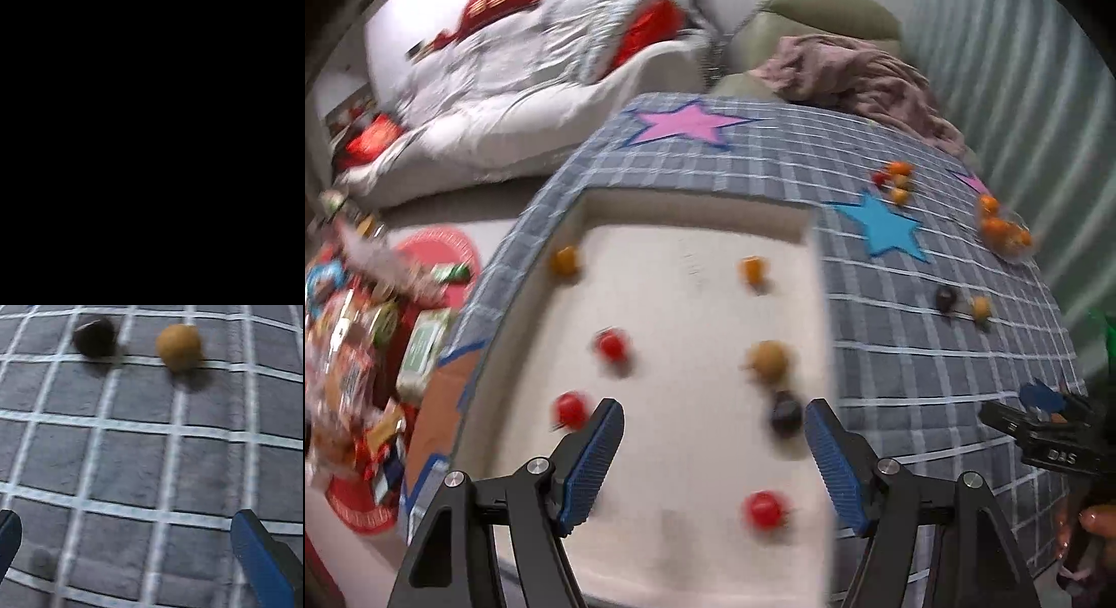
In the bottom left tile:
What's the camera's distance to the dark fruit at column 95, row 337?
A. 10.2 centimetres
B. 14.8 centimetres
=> B.
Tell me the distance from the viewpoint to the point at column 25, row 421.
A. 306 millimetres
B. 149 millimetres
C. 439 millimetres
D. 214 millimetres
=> B.
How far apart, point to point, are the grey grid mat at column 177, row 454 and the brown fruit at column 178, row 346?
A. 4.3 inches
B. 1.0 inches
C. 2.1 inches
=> C.
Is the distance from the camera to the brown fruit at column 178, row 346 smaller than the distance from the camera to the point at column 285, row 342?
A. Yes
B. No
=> A.
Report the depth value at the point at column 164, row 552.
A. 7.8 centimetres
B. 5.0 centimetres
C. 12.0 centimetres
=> C.
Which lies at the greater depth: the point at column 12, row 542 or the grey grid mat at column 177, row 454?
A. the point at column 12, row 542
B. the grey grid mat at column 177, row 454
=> B.
